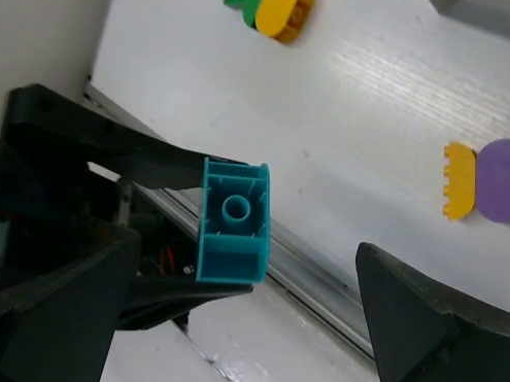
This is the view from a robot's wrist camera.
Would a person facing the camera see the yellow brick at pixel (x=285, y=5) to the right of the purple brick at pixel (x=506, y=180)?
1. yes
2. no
1
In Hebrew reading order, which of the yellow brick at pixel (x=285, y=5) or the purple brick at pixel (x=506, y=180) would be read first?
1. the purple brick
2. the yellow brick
1
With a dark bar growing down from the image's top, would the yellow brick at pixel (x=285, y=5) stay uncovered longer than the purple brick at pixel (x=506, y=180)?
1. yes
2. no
2
